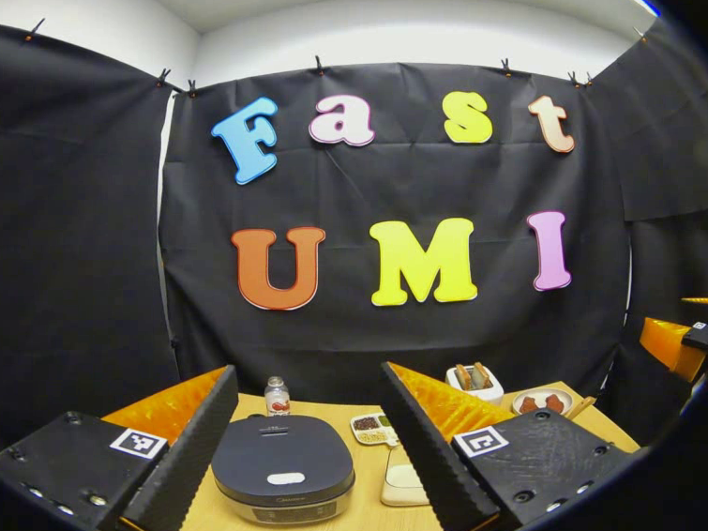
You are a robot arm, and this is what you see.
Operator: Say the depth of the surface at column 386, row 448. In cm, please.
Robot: 56.1 centimetres
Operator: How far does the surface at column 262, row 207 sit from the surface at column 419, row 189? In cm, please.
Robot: 54.2 centimetres
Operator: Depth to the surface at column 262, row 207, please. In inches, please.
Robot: 38.9 inches
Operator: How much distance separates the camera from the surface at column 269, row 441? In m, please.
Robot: 0.397 metres
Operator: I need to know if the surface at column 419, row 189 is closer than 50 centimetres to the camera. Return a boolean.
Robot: false
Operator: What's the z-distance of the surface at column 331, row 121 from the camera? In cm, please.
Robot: 96.3 centimetres
